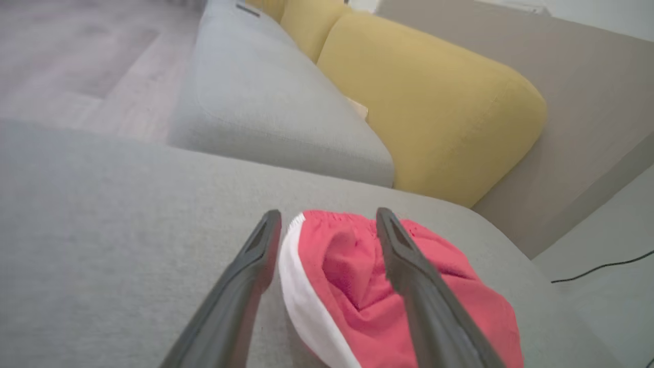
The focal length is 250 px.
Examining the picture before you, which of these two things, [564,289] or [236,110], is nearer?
[236,110]

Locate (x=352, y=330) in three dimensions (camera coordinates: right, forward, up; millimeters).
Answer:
(15, 143, -79)

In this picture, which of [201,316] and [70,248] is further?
[70,248]

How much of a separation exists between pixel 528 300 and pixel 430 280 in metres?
0.43

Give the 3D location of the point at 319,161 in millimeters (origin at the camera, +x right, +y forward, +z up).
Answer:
(-19, 581, 78)

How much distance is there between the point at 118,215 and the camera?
0.613 ft

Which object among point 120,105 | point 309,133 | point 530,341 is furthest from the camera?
point 120,105

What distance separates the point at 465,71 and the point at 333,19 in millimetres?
1046

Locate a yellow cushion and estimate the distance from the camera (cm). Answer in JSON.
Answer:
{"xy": [434, 102], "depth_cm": 69.9}

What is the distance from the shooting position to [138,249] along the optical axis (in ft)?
0.57

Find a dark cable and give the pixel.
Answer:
[598,268]

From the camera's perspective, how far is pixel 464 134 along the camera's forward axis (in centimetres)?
63.0

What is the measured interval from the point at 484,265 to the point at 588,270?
28.00 inches

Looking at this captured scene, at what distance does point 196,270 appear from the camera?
180mm

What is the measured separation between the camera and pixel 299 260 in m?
0.15

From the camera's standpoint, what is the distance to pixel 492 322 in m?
0.20

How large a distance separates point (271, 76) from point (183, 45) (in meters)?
1.50

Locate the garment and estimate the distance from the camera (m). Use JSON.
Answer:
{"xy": [368, 286], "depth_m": 0.179}

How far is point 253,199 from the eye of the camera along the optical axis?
26.9 cm

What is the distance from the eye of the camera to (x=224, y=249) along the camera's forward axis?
0.668 feet
